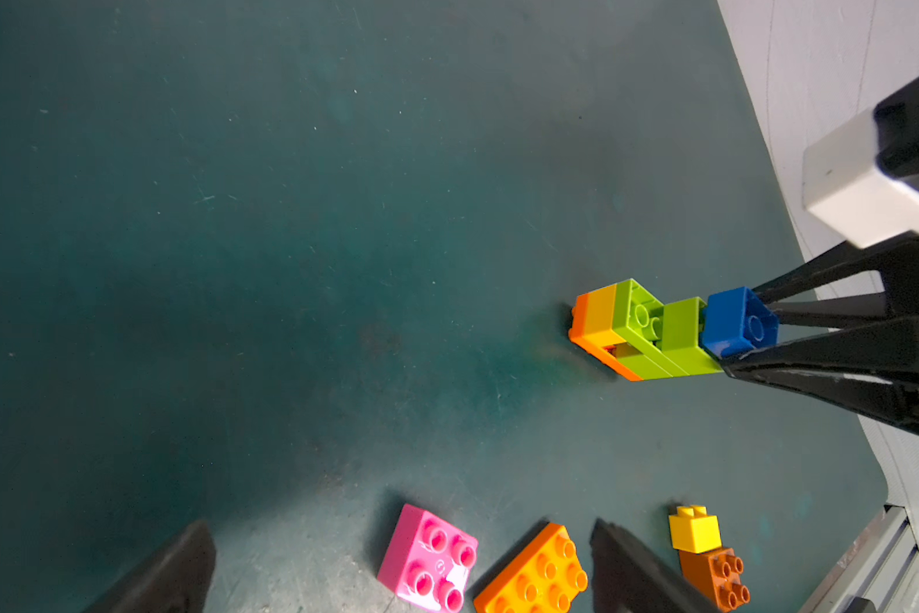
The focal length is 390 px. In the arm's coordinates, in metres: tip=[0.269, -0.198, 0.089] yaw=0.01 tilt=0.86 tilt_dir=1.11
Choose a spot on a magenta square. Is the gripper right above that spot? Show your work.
Magenta square: pixel (432, 552)
Where the gripper would land: (319, 507)
Offset right in the picture ≈ 0.043 m
Offset up in the picture ≈ -0.016 m
Picture right, in the arm's axes = (cos(yaw), sin(yaw)) = (cos(0.01), sin(0.01)) = (1.000, 0.010)
Picture up, in the arm's axes = (-sin(yaw), cos(yaw)) = (-0.010, 1.000)
Move = offset right × picture right + offset up × picture up = 0.043 × (1.000, 0.010) + (-0.016) × (-0.010, 1.000) = (0.043, -0.016) m
Goal = tip + move = (0.269, -0.198) + (0.043, -0.016) = (0.312, -0.214) m
Length of the move = √(0.043² + (-0.016)²) = 0.046 m
Lined up (within 0.02 m)? 0.046 ≥ 0.02, so no
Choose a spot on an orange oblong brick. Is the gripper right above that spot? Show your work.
Orange oblong brick: pixel (522, 603)
Where the gripper would land: (319, 507)
Offset right in the picture ≈ 0.099 m
Offset up in the picture ≈ -0.045 m
Picture right, in the arm's axes = (cos(yaw), sin(yaw)) = (cos(0.01), sin(0.01)) = (1.000, 0.010)
Picture up, in the arm's axes = (-sin(yaw), cos(yaw)) = (-0.010, 1.000)
Move = offset right × picture right + offset up × picture up = 0.099 × (1.000, 0.010) + (-0.045) × (-0.010, 1.000) = (0.099, -0.044) m
Goal = tip + move = (0.269, -0.198) + (0.099, -0.044) = (0.368, -0.242) m
Length of the move = √(0.099² + (-0.044)²) = 0.108 m
Lined up (within 0.02 m)? 0.108 ≥ 0.02, so no
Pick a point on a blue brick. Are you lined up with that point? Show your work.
Blue brick: pixel (743, 327)
Where the gripper would land: (319, 507)
Offset right in the picture ≈ 0.187 m
Offset up in the picture ≈ 0.075 m
Picture right, in the arm's axes = (cos(yaw), sin(yaw)) = (cos(0.01), sin(0.01)) = (1.000, 0.010)
Picture up, in the arm's axes = (-sin(yaw), cos(yaw)) = (-0.010, 1.000)
Move = offset right × picture right + offset up × picture up = 0.187 × (1.000, 0.010) + 0.075 × (-0.010, 1.000) = (0.186, 0.077) m
Goal = tip + move = (0.269, -0.198) + (0.186, 0.077) = (0.455, -0.121) m
Length of the move = √(0.186² + 0.077²) = 0.201 m
Lined up (within 0.02 m)? 0.201 ≥ 0.02, so no
